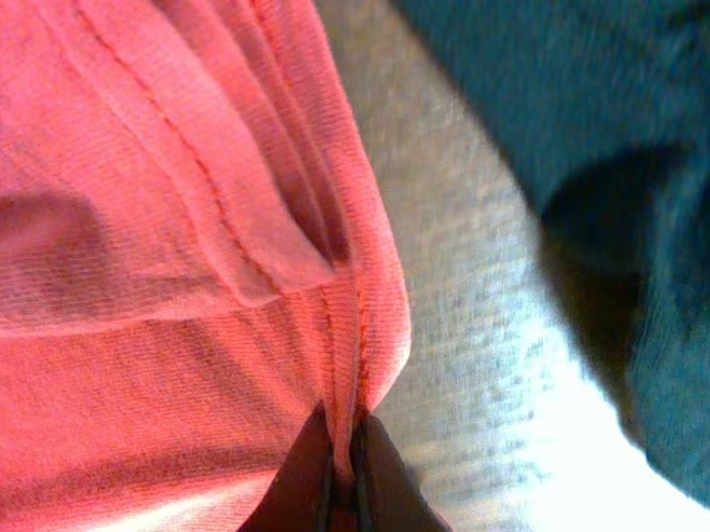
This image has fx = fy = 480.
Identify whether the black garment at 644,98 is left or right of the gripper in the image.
Right.

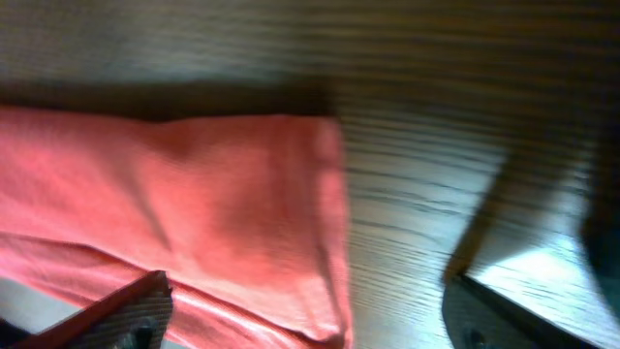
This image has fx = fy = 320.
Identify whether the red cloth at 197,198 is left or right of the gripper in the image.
Left.

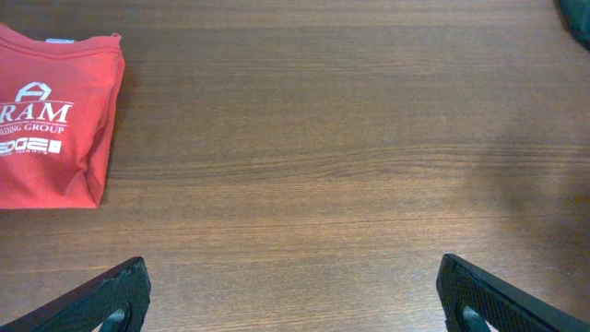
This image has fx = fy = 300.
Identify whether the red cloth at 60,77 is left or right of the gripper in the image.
Left.

